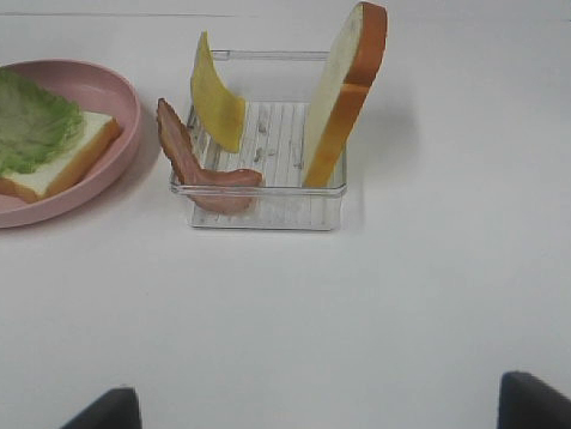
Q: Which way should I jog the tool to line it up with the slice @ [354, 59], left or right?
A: right
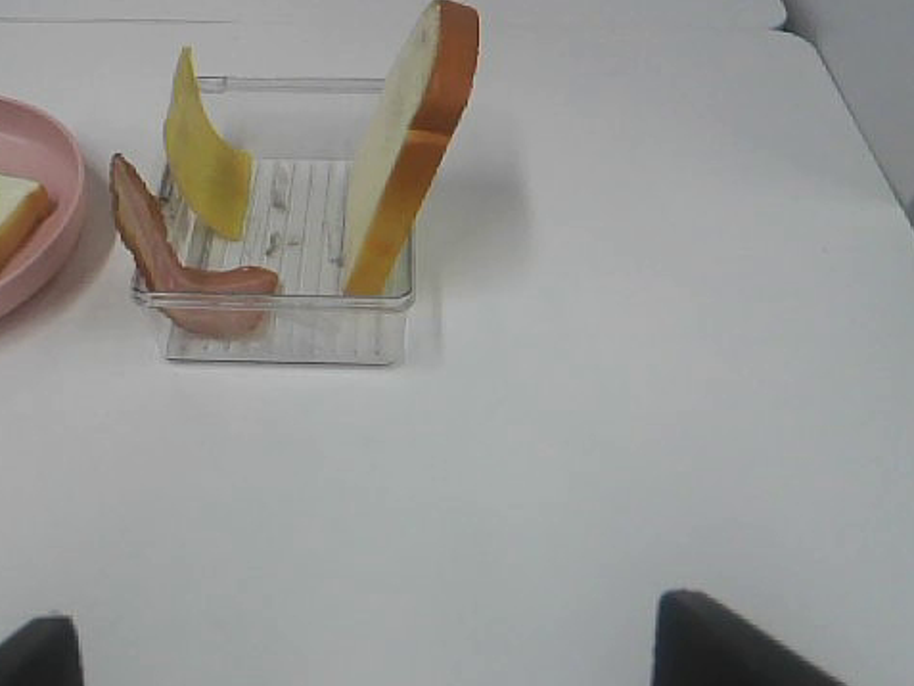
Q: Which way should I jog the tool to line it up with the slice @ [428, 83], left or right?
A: right
